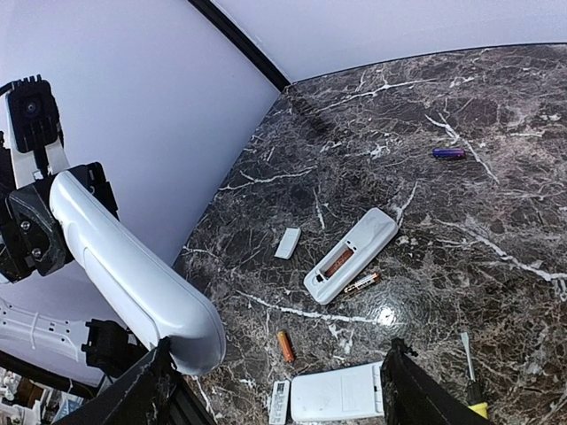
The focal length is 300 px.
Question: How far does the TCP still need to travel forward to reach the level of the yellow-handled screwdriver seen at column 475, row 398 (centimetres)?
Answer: Around 3.4 cm to go.

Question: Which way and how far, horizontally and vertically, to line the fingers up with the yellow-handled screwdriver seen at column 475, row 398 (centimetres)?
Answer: Approximately 16.3 cm right and 12.6 cm down.

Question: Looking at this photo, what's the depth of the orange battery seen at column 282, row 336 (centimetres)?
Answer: It's roughly 36.0 cm from the lens.

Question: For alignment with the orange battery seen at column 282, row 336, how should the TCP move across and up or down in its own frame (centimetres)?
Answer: The sideways and vertical offset from the gripper's axis to the orange battery seen at column 282, row 336 is 0.8 cm right and 20.7 cm down.

